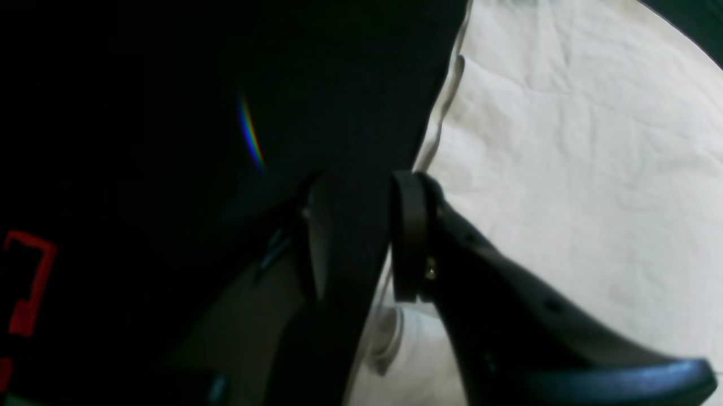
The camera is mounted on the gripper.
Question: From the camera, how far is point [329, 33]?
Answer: Around 21.2 cm.

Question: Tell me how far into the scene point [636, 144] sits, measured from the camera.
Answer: Around 23.9 cm.

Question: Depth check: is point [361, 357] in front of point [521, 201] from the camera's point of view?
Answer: Yes.

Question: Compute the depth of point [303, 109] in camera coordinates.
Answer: Around 20.4 cm.

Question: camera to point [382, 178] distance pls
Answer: Around 20.6 cm.

